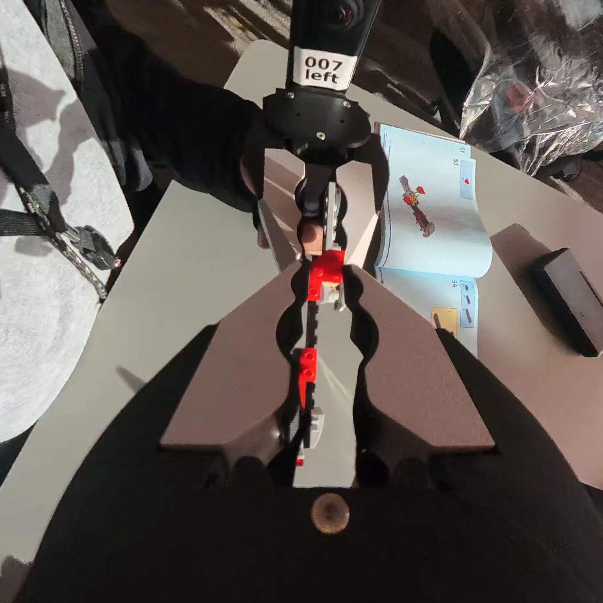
<question>Is the distance from the camera to the assembly near [307, 368] greater than the distance to the black box near [575, 302]? (Y/N)</question>
<answer>N</answer>
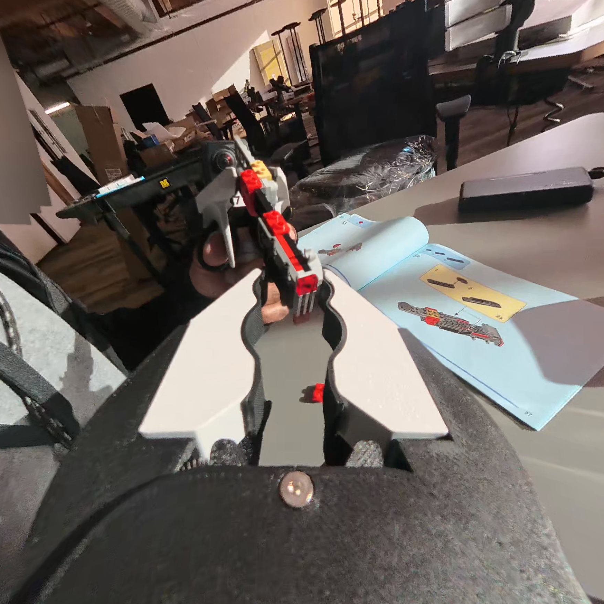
<question>Is the distance from the camera to the small red brick near [315, 393] greater than the distance to the black box near [525, 188]? (Y/N)</question>
<answer>N</answer>
